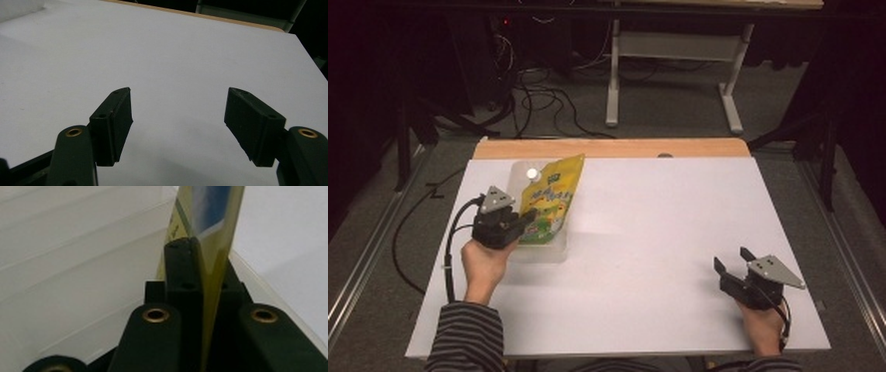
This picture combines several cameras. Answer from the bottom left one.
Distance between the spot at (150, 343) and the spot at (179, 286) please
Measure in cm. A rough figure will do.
Around 2 centimetres
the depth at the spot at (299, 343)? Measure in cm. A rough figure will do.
Around 7 centimetres
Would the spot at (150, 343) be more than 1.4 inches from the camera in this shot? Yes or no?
Yes
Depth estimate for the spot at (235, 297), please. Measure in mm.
Around 83 millimetres
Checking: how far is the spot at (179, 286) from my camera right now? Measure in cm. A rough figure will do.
Around 8 centimetres
